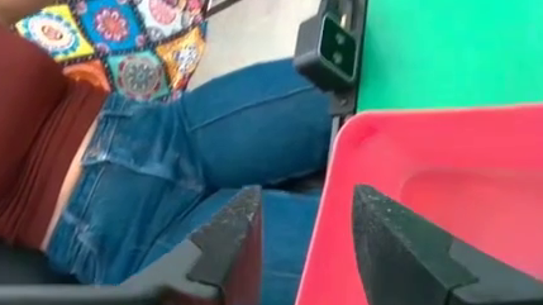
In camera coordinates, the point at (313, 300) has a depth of 22.0 cm.
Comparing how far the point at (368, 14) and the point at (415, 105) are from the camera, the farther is the point at (368, 14).
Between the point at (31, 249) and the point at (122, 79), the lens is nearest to the point at (31, 249).
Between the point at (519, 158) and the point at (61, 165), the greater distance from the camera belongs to the point at (61, 165).
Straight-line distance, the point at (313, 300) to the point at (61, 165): 48.3 cm.
